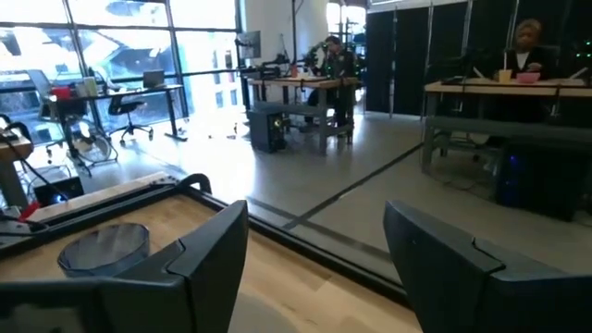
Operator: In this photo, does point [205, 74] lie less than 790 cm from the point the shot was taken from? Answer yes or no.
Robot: Yes.
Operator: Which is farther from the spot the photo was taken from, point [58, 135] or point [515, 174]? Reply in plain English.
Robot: point [58, 135]
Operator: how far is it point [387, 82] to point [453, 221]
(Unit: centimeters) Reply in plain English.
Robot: Somewhere around 352 cm.
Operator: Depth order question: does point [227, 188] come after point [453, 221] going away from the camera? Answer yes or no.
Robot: Yes.
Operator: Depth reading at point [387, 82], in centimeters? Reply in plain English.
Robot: Somewhere near 507 cm.
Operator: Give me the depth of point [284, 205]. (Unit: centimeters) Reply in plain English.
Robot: Somewhere near 241 cm.
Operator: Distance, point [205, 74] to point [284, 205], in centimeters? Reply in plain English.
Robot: Approximately 348 cm.
